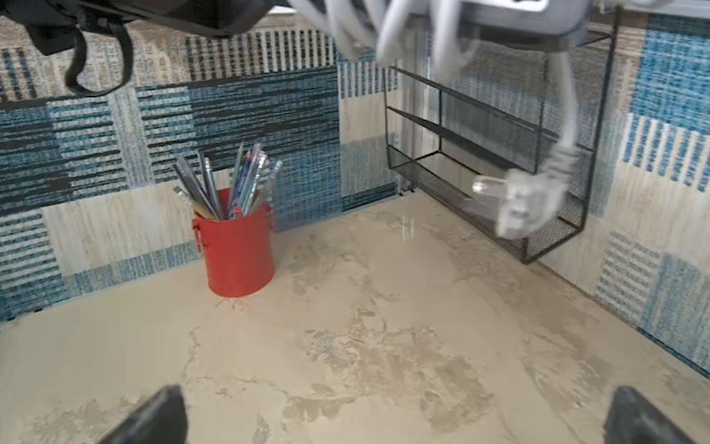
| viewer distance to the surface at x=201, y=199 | 61.2 cm |
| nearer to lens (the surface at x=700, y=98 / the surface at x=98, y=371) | the surface at x=700, y=98 |
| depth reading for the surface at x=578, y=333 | 54.4 cm |
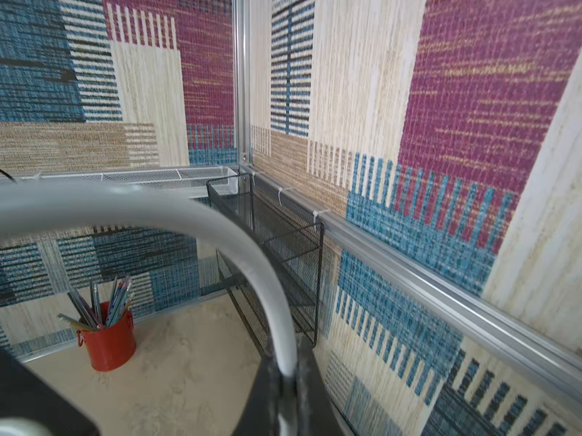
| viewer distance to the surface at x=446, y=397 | 33.8 cm |
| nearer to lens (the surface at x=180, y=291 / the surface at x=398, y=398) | the surface at x=398, y=398 |
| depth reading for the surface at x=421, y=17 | 26.9 cm |
